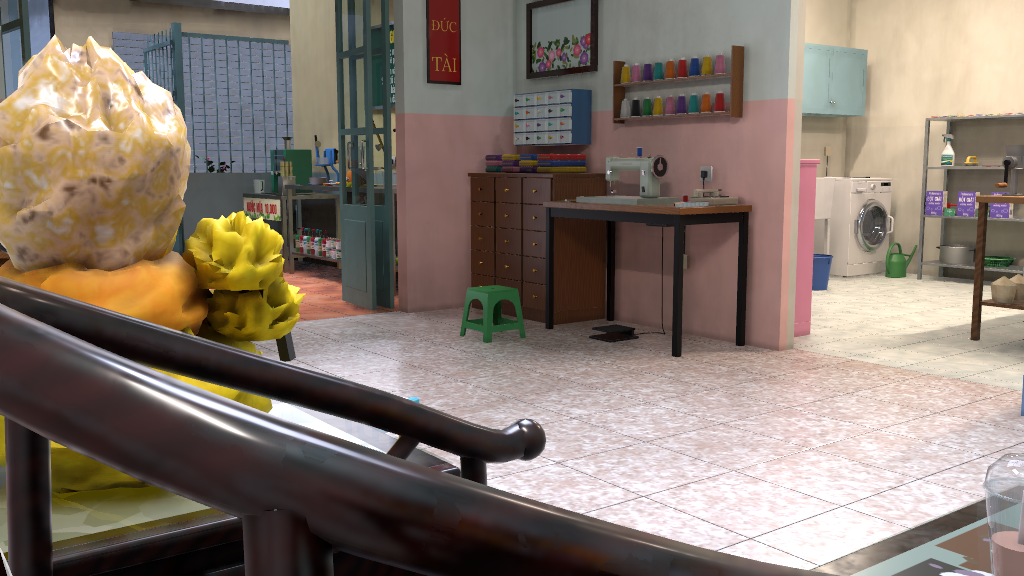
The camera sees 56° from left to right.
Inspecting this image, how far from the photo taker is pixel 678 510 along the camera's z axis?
271.2cm

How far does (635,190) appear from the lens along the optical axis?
5778 millimetres

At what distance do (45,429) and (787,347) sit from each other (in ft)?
16.375

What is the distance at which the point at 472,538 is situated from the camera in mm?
334

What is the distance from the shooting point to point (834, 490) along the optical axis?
287.3 cm

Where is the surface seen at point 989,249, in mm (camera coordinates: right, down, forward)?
(3974, -320, 7944)

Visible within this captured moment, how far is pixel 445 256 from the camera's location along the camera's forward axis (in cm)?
644.3

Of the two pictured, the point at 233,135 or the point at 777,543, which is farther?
the point at 233,135

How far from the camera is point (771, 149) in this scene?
16.224ft

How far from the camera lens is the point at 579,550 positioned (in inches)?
13.91

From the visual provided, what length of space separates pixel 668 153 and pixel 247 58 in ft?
28.835

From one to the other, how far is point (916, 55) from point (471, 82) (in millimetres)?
4300

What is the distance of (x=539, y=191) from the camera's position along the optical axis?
5.822 m

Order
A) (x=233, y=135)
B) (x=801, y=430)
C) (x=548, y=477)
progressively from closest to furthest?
(x=548, y=477), (x=801, y=430), (x=233, y=135)

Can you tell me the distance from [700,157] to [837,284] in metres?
2.994

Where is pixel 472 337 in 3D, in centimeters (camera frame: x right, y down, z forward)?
(-22.4, 28.1, 542.5)

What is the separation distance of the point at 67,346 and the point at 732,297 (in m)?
5.077

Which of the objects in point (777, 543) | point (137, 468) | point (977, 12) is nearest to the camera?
point (137, 468)

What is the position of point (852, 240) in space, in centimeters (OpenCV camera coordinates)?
(291.9, -40.7, 818.3)

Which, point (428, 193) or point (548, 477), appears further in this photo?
point (428, 193)

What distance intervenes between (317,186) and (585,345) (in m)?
3.624

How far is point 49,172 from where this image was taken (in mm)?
995

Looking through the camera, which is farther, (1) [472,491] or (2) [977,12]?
(2) [977,12]
